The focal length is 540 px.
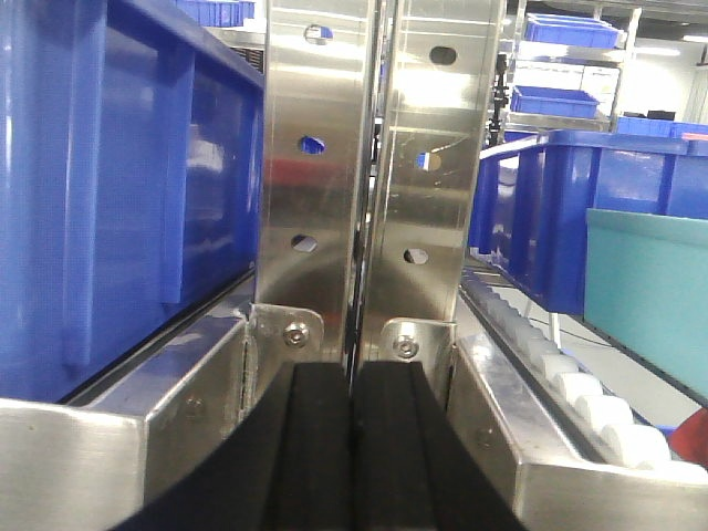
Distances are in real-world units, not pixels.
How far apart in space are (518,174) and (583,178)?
0.468 ft

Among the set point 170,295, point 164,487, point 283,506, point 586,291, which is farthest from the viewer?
point 586,291

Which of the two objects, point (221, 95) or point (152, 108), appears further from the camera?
point (221, 95)

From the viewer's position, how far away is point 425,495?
2.68 inches

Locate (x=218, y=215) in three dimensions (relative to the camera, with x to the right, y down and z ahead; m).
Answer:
(-0.090, -0.019, 0.404)

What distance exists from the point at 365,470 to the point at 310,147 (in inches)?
7.51

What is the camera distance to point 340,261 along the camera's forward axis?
10.25 inches

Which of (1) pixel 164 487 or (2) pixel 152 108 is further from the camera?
(2) pixel 152 108

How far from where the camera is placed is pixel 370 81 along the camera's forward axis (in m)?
0.241

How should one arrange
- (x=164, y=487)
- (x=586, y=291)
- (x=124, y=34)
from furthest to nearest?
(x=586, y=291), (x=124, y=34), (x=164, y=487)

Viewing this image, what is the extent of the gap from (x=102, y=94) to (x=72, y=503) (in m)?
0.143

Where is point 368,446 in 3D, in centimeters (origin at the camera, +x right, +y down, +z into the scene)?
(0.4, 2.9, 7.7)

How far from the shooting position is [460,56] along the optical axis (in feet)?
0.798

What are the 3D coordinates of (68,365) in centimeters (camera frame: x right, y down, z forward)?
(-11.2, 5.1, 22.6)

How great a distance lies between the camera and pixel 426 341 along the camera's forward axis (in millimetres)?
271

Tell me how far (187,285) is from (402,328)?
14.3cm

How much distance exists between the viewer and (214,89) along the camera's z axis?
0.346m

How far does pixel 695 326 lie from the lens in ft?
1.152

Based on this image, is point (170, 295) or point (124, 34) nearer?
point (124, 34)

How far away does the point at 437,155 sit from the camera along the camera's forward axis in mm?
254

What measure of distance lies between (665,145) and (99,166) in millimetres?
489

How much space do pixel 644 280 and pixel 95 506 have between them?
0.396m

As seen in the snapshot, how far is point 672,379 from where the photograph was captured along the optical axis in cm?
36.5
